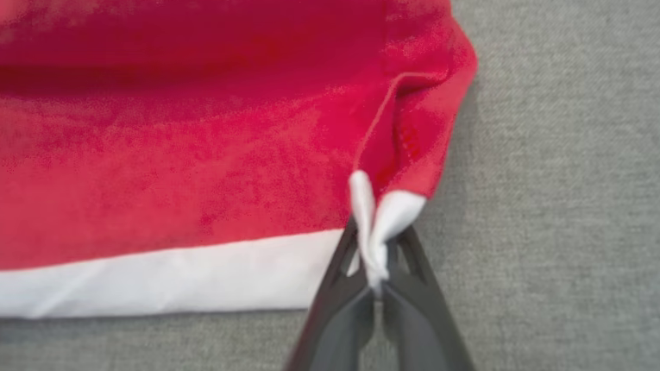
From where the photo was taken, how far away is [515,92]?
118mm

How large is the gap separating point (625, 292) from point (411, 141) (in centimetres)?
6.4

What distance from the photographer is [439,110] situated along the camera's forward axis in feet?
0.375

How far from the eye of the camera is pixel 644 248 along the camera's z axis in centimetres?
9.7

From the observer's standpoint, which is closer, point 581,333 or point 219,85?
point 581,333

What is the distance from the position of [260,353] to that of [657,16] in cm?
14.9

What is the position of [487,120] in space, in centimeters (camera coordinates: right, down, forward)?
(4.4, -1.9, 11.7)

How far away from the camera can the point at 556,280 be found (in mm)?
99

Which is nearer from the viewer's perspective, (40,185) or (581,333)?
(581,333)

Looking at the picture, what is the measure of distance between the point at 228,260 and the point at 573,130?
0.101m

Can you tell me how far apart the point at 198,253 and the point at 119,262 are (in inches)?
0.91

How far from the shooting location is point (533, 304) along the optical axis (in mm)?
99

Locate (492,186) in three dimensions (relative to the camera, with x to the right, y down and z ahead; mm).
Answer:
(43, 0, 110)

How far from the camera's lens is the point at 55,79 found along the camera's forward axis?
134 millimetres

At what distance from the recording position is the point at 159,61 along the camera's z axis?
127 millimetres

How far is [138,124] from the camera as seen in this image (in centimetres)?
13.8
